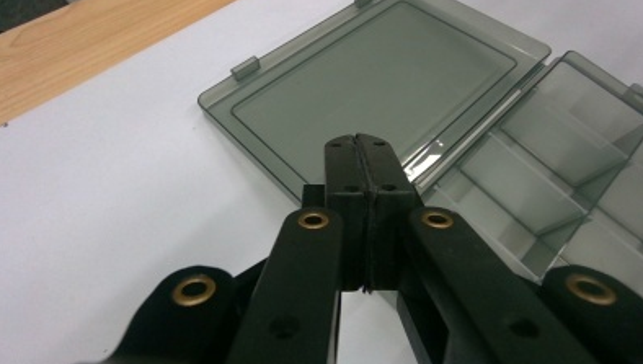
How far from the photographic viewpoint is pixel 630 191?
0.652 ft

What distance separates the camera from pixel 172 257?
0.628 feet

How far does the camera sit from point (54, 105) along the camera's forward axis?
0.738 ft

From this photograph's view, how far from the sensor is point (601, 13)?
30.9 cm

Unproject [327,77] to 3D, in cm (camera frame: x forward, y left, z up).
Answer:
(25.1, -0.4, 7.4)

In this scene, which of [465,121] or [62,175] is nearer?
[62,175]

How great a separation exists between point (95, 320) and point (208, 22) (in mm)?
210

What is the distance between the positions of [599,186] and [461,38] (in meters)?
0.155

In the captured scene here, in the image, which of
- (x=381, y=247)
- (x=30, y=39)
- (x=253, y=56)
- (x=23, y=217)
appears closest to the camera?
(x=381, y=247)

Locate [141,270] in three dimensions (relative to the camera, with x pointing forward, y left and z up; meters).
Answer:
(0.187, 0.095, -0.046)

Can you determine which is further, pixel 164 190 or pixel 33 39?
pixel 33 39

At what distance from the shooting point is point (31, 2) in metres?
1.160

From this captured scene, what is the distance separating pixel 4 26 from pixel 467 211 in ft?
4.864

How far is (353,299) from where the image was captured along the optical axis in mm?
189

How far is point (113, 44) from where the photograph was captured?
27.2 cm

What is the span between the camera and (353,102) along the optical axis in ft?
0.799

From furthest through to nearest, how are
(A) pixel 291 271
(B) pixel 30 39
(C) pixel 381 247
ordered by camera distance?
1. (B) pixel 30 39
2. (C) pixel 381 247
3. (A) pixel 291 271

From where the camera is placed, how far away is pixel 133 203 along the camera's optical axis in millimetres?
203

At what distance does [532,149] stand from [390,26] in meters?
0.141

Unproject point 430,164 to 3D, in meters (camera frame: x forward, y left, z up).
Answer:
(0.226, -0.070, 0.012)

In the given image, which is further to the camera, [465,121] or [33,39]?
[33,39]

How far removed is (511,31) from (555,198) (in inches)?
6.90

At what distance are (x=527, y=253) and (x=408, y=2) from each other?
0.714 ft
